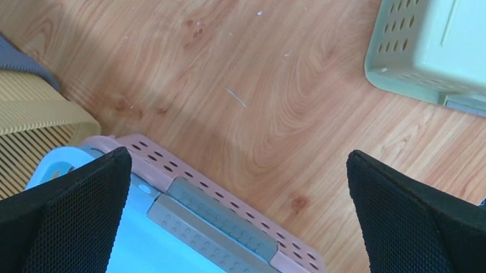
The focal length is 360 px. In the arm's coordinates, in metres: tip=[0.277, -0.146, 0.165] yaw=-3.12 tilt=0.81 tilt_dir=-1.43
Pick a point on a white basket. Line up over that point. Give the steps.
White basket: pixel (478, 48)
Where the gripper would land: (263, 118)
Offset right in the image ≈ 0.125 m
Offset up in the image ≈ 0.050 m
Image right, in the arm's axes = (cos(yaw), sin(yaw)) = (cos(-3.12), sin(-3.12)) = (-1.000, -0.022)
Image up, in the arm's axes = (-sin(yaw), cos(yaw)) = (0.022, -1.000)
Move = offset right · image right + offset up · image up = 0.125 · (-1.000, -0.022) + 0.050 · (0.022, -1.000) = (-0.124, -0.053) m
Goal = tip + move = (0.277, -0.146) + (-0.124, -0.053) = (0.153, -0.199) m
Distance to move = √((-0.124)² + (-0.053)²) = 0.135 m
Lined up before moving (within 0.02 m)? 0.135 ≥ 0.02, so no
